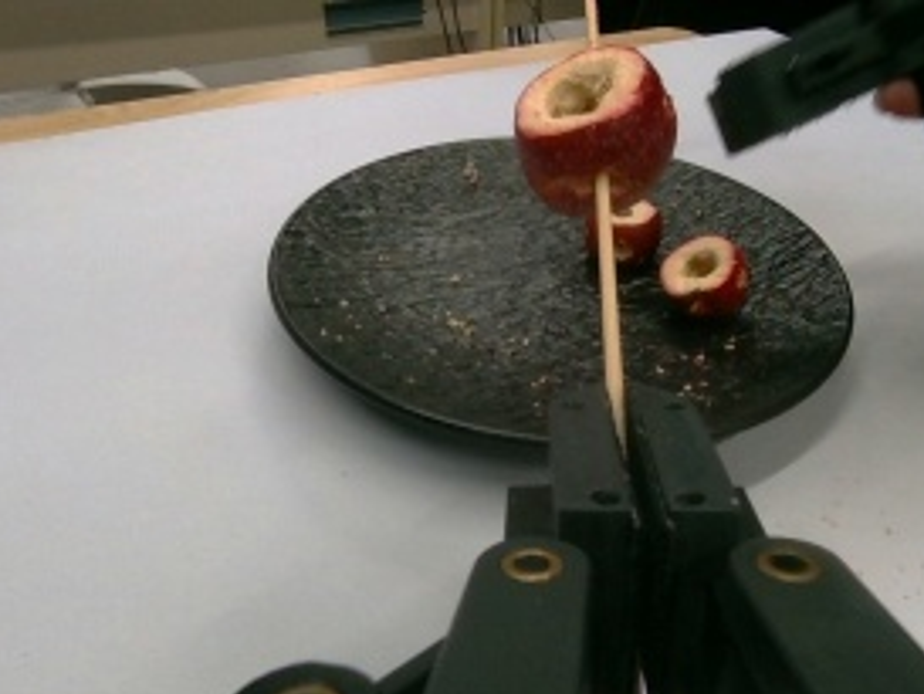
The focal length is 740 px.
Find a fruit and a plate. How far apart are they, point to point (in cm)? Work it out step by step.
Fruit: at (594, 126), depth ≈ 16.0 cm
Plate: at (434, 286), depth ≈ 27.0 cm
Offset across the image ≈ 5.3 cm
Depth offset = 27.0 - 16.0 = 11.0 cm
Straight-line distance = sqrt(offset across the image^2 + depth offset^2) = sqrt(5.3^2 + 11.0^2) = 12.2 cm
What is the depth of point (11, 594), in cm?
17.6
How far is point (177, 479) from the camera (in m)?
0.21
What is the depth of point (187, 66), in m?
1.26
